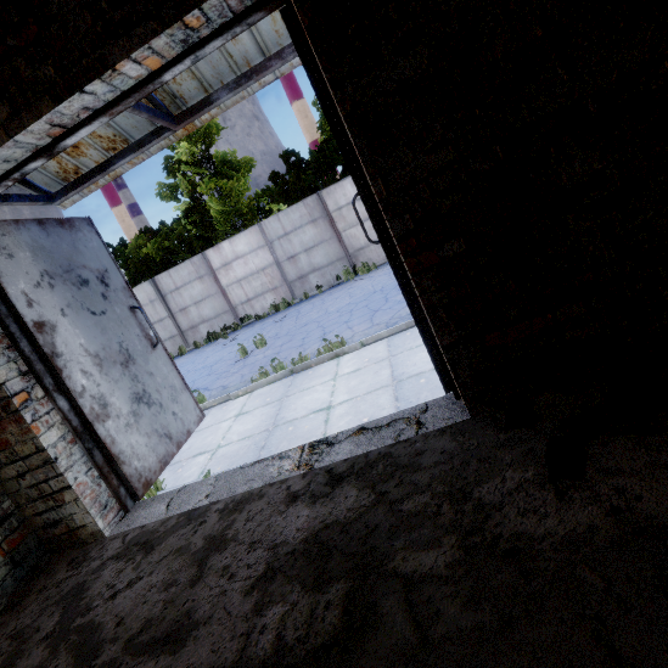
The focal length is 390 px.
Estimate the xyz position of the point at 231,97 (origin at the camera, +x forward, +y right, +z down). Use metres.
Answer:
(3.32, -0.91, -2.09)

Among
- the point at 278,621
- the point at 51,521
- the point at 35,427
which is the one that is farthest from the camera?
the point at 51,521

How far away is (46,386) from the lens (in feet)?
8.05

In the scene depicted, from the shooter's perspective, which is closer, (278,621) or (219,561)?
(278,621)

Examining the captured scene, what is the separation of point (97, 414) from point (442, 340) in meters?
2.40

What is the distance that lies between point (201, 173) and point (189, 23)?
19.6 meters

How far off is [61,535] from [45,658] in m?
0.97

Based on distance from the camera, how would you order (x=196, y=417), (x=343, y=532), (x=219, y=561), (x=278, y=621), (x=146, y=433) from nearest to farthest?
(x=278, y=621), (x=343, y=532), (x=219, y=561), (x=146, y=433), (x=196, y=417)

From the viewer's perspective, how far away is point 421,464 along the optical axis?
186 cm

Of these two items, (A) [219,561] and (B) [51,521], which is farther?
(B) [51,521]

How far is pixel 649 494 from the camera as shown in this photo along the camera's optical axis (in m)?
1.29

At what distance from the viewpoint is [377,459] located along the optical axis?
204 cm

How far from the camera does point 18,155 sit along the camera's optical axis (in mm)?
1930

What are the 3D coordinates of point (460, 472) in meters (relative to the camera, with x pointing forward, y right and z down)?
(1.71, 0.53, 0.58)

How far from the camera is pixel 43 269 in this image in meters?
2.69

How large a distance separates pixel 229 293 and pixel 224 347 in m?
3.66

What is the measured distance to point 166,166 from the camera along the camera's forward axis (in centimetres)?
1751

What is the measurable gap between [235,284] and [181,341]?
13.1 ft

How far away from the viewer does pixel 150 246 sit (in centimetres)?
1910

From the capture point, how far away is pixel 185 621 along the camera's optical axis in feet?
5.23

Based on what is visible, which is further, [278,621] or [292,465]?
[292,465]

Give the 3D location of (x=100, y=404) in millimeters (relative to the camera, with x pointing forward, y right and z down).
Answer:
(2748, -1695, 512)

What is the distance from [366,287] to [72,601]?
37.9 ft
